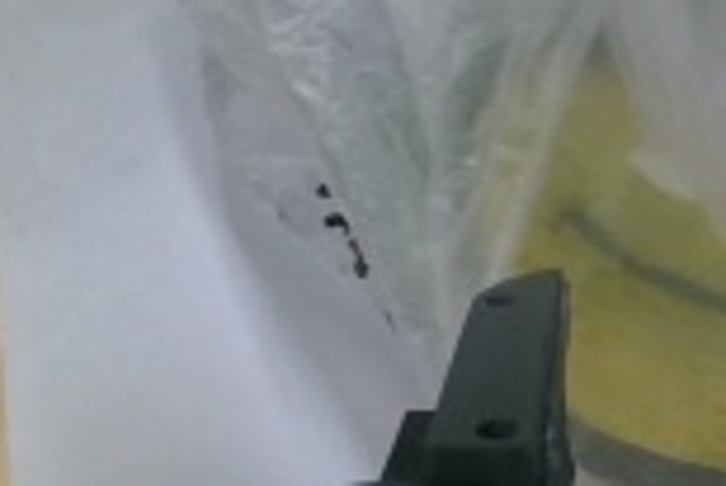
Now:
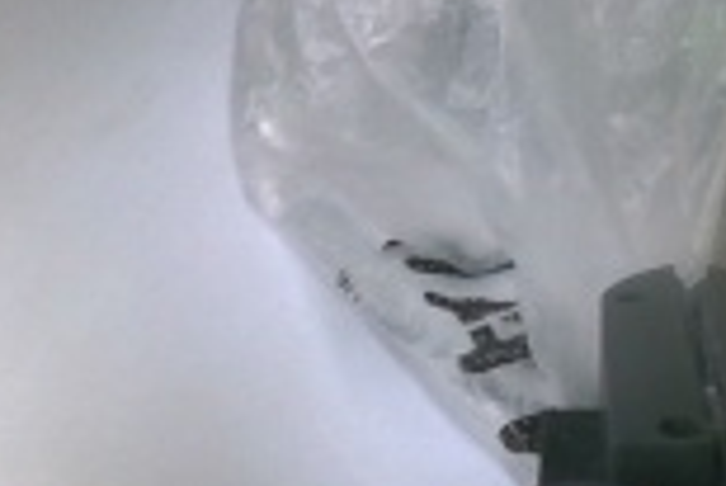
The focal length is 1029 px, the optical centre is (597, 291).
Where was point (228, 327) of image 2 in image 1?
[216, 308]
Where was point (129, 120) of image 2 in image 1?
[141, 163]
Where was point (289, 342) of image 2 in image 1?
[262, 317]
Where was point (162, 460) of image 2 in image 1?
[164, 397]
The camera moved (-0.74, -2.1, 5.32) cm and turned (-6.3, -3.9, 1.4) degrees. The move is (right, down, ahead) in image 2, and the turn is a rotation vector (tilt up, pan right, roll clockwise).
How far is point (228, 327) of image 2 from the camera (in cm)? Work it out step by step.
Match in image 1: (216, 308)
Lens distortion: small
Without the rotation = (216, 308) rotated by (6.3, 3.9, -1.4) degrees = (292, 204)
Disparity in y = 204 - 327 = -123 px
Pixels from centre = 204 - 291 = -87 px
Depth = (focal length · move down - pixels from centre · move ahead) / disparity = (1029 · (-2.1) - (-87) · 5.32) / (-123) = (-2160.9 - (-462.84)) / (-123) = -1698.06 / (-123) = 13.8 cm
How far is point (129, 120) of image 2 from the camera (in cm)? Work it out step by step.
Match in image 1: (141, 163)
Lens distortion: small
Without the rotation = (141, 163) rotated by (6.3, 3.9, -1.4) degrees = (210, 62)
Disparity in x = 210 - 129 = 81 px
Pixels from centre = 210 - 597 = -387 px
Depth = (focal length · move right - pixels from centre · move ahead) / disparity = (1029 · (-0.74) - (-387) · 5.32) / 81 = (-761.46 - (-2058.84)) / 81 = 1297.38 / 81 = 16.0 cm
